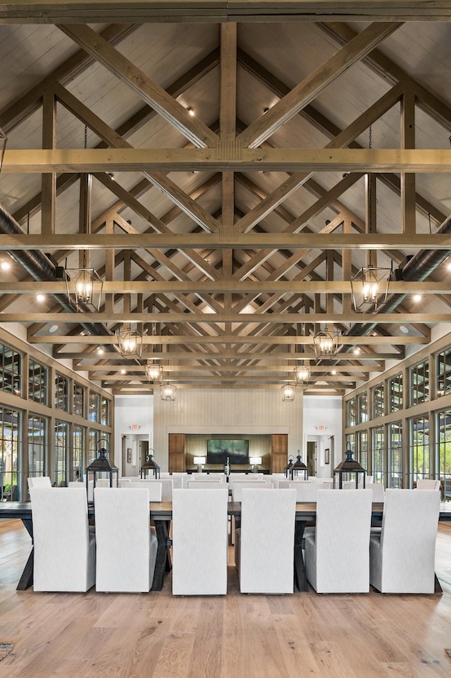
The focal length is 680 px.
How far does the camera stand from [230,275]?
420 inches

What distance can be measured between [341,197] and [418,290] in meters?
2.93

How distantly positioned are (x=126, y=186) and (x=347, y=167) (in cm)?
641

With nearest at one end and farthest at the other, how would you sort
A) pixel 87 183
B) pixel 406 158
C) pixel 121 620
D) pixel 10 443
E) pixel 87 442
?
pixel 121 620, pixel 406 158, pixel 87 183, pixel 10 443, pixel 87 442

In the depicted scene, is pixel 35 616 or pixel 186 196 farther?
pixel 186 196

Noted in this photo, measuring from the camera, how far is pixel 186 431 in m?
23.2

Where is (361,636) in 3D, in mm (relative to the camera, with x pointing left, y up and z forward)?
(-893, -1952, 4443)

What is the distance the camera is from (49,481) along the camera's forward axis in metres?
9.51

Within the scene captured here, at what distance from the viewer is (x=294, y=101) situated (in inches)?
225

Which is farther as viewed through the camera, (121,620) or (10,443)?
(10,443)

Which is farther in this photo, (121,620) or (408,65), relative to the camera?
(408,65)

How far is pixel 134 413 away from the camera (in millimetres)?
24128

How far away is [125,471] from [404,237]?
19.4 m

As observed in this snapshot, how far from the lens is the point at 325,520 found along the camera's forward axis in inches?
221

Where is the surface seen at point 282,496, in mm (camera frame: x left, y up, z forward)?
(-466, -1286, 5561)

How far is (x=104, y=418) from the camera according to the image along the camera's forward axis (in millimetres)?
23257

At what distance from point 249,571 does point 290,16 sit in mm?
4122

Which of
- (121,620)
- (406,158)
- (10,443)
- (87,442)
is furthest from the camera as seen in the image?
(87,442)

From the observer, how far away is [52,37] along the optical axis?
7.56 metres

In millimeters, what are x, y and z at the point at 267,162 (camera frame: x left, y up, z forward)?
(-347, 1439, 5623)

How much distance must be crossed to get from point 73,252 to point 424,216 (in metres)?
6.48

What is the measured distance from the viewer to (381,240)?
7.25 m

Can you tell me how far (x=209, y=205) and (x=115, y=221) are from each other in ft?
10.9
